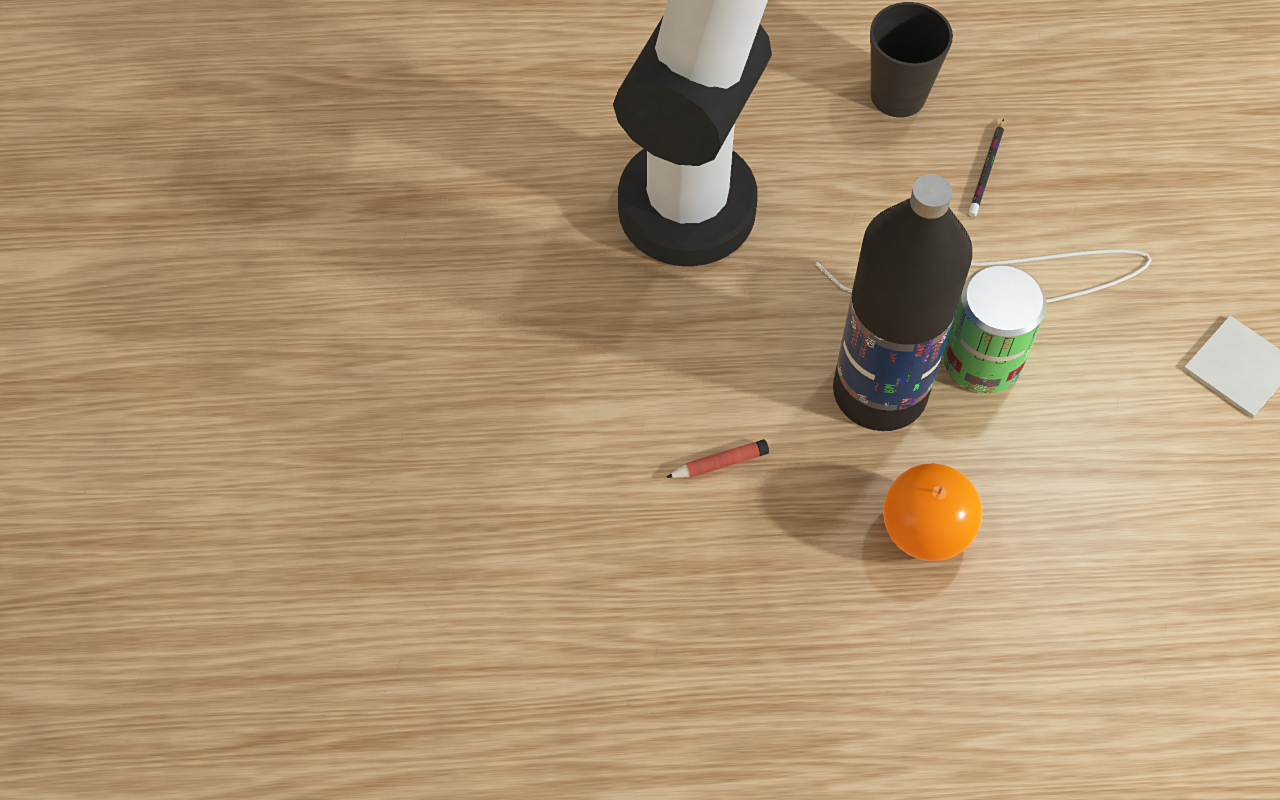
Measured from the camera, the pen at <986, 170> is 1.7m away.
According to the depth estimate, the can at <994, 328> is 1.5m from the camera.
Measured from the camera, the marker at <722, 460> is 1.5m away.
